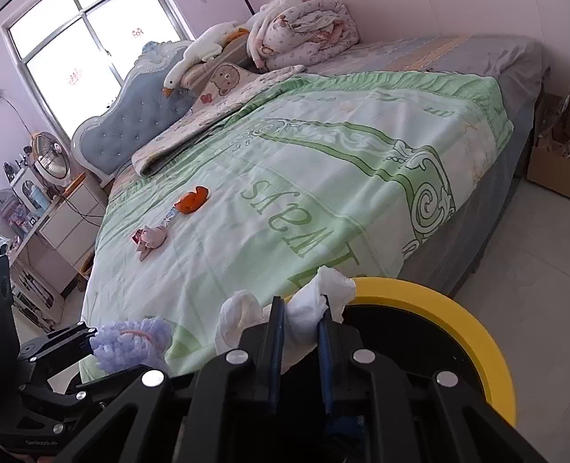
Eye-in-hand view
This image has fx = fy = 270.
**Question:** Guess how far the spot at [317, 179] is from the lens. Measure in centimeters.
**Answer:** Approximately 40.7 centimeters

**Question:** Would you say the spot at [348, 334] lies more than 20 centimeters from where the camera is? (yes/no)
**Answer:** No

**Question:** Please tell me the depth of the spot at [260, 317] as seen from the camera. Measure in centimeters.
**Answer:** Approximately 13.7 centimeters

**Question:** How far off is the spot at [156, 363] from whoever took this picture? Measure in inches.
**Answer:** Approximately 5.7 inches

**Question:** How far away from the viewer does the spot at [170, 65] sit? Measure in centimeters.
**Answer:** Approximately 185.2 centimeters

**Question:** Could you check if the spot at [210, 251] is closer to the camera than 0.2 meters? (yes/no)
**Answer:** No

